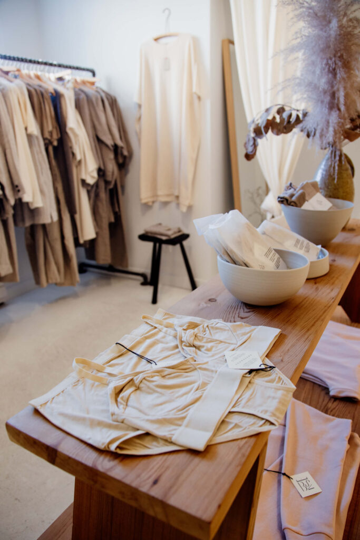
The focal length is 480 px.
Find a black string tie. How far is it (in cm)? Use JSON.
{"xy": [137, 354], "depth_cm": 90.5}
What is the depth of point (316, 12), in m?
1.342
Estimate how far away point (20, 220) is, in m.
2.177
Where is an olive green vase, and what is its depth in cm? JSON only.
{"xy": [336, 177], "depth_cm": 158.2}
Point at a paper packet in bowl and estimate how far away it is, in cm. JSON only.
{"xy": [239, 240], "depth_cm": 104.6}
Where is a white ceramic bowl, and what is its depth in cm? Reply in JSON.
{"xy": [265, 280], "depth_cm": 102.7}
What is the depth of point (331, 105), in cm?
139.6
